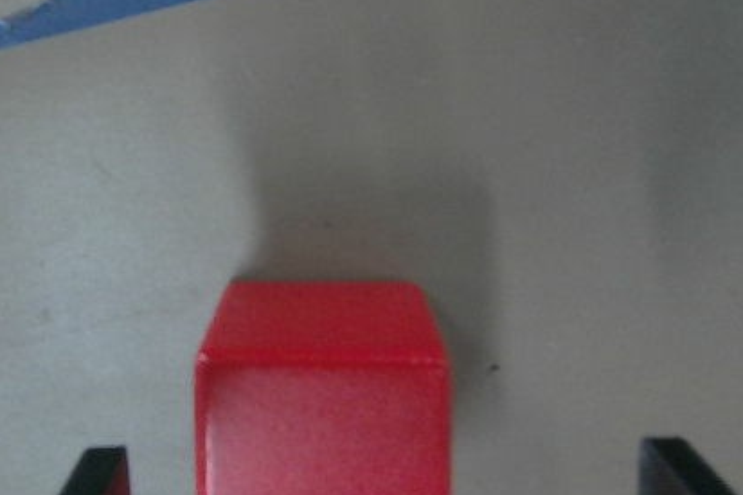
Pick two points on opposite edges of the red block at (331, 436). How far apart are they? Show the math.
Physical size ~ 4.9 cm
Endpoints: (196, 436), (448, 436)
Size in the image = 448 - 196 = 252 px
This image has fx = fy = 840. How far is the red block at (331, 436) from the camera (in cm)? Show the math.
Distance = focal length * physical size / size in the image = 840 * 4.9 / 252 = 16.3 cm
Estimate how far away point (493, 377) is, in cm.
20.9
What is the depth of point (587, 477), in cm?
21.2
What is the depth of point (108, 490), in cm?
13.3
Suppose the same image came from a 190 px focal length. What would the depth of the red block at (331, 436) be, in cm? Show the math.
Distance = focal length * physical size / size in the image = 190 * 4.9 / 252 = 3.7 cm
